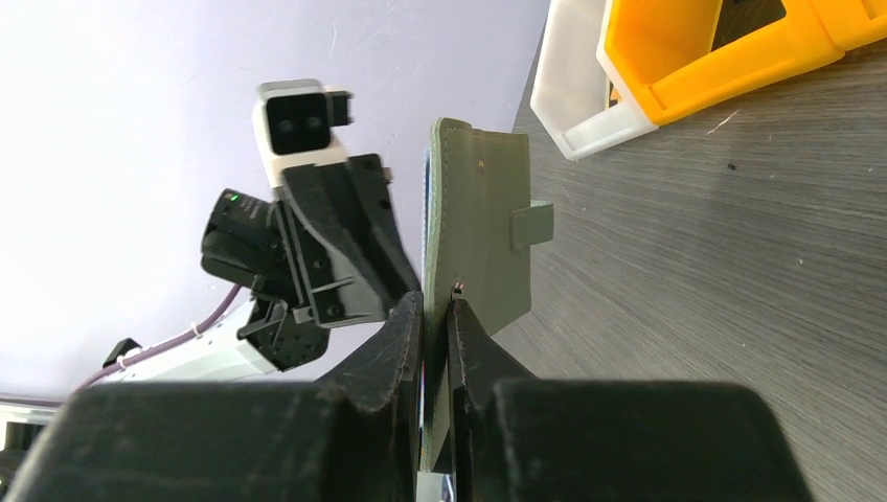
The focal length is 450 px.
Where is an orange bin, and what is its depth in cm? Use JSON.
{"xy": [682, 77], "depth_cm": 27.6}
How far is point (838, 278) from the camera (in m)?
0.208
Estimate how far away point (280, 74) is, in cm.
68.3
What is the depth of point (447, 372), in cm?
8.2
